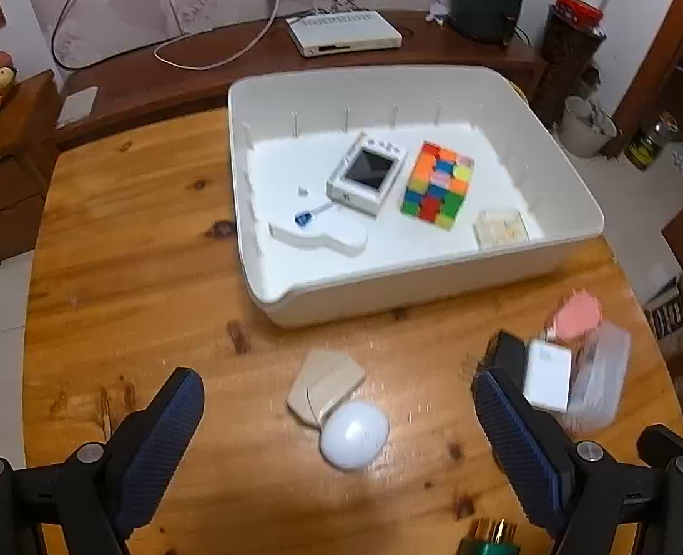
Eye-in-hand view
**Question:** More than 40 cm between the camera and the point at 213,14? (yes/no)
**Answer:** yes

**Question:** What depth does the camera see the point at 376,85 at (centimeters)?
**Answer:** It's 37.6 cm away.

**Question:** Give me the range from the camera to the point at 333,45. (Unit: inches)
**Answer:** Looks like 38.0 in.

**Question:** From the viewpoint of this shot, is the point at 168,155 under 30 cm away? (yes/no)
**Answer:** no

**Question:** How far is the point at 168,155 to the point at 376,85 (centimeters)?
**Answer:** ~24.8 cm

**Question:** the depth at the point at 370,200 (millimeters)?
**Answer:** Roughly 347 mm.

